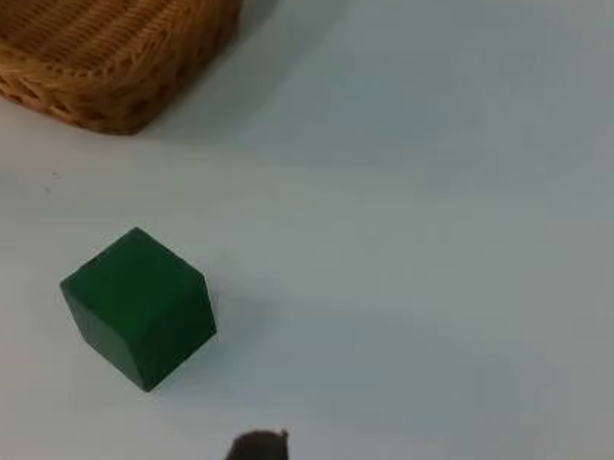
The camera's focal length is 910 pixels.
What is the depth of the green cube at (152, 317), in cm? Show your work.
Actual span: about 6.7 cm
Edges: (97, 255), (187, 356)
Span in pixels = sqrt((187 - 97)^2 + (356 - 255)^2) = 135 px
Depth = focal length * actual span / span in pixels = 910 * 6.7 / 135 = 45.2 cm
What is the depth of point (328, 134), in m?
0.569
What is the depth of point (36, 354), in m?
0.472
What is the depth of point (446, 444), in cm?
43.0
